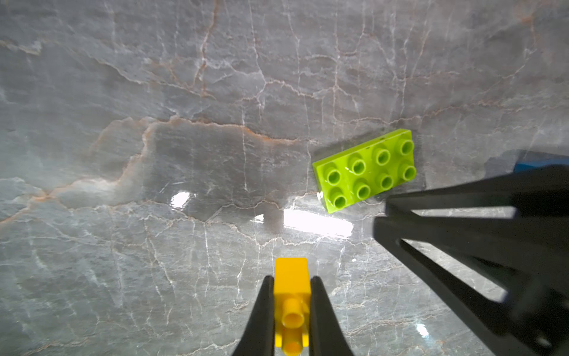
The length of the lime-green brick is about 63 millimeters.
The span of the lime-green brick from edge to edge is 32 millimeters.
